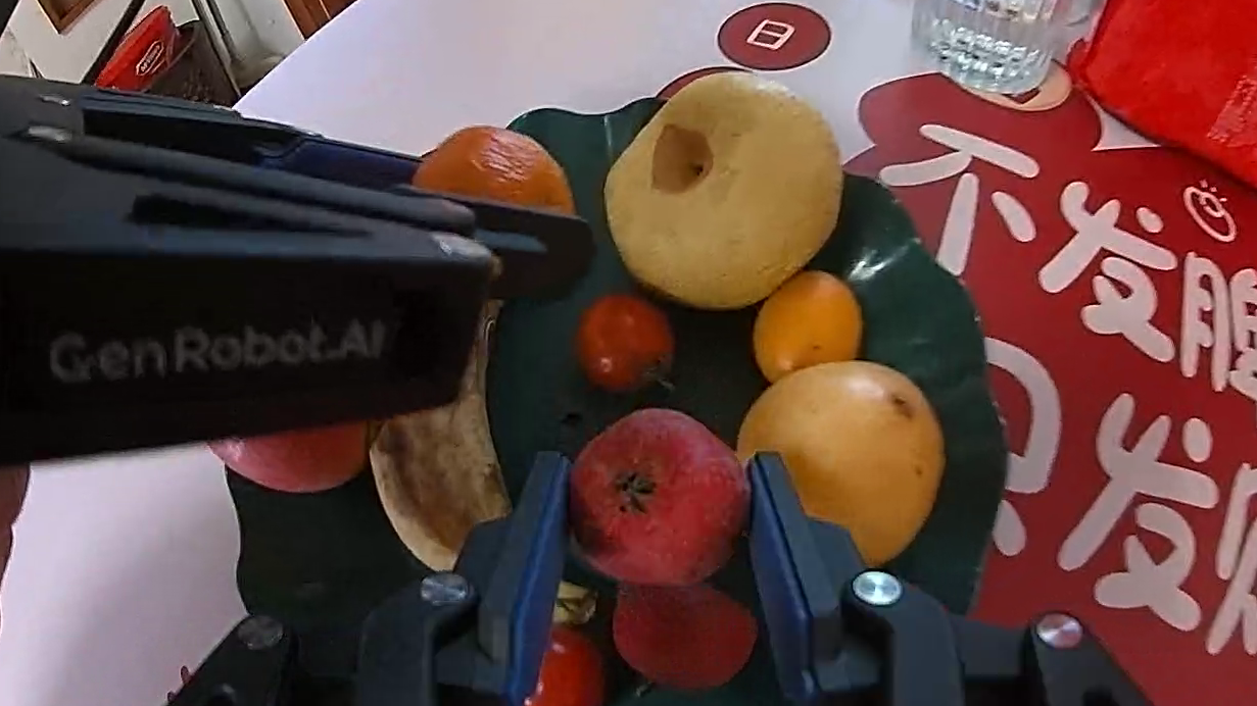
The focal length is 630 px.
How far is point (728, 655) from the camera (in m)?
0.13
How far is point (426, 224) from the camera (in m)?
0.08
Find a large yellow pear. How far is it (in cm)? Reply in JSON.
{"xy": [721, 192], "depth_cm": 15.9}
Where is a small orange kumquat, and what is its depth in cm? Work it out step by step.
Position in the image: (808, 324)
Edges: (751, 338), (860, 307)
Apparent size = sqrt((860 - 751)^2 + (338 - 307)^2) = 113 px
Real size ≈ 3.3 cm
Distance = focal length * real size / apparent size = 630 * 3.3 / 113 = 18.4 cm
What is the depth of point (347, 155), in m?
0.12
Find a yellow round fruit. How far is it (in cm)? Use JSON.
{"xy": [849, 452], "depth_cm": 12.9}
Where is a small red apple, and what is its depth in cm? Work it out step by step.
Position in the image: (655, 493)
Edges: (570, 498), (746, 498)
Apparent size = 746 - 570 = 176 px
Real size ≈ 3.2 cm
Distance = focal length * real size / apparent size = 630 * 3.2 / 176 = 11.5 cm
